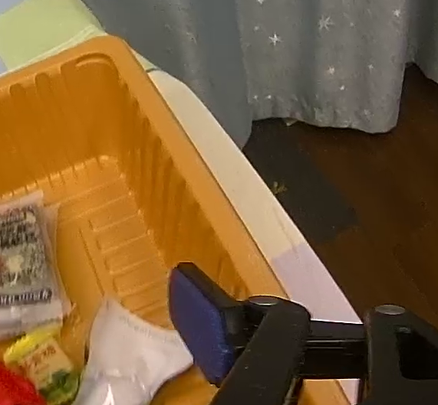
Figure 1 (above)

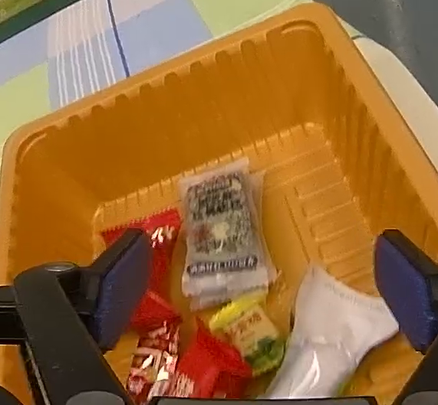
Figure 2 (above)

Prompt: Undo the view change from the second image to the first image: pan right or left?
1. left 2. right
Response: 1

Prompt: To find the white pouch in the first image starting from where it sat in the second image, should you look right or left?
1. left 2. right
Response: 1

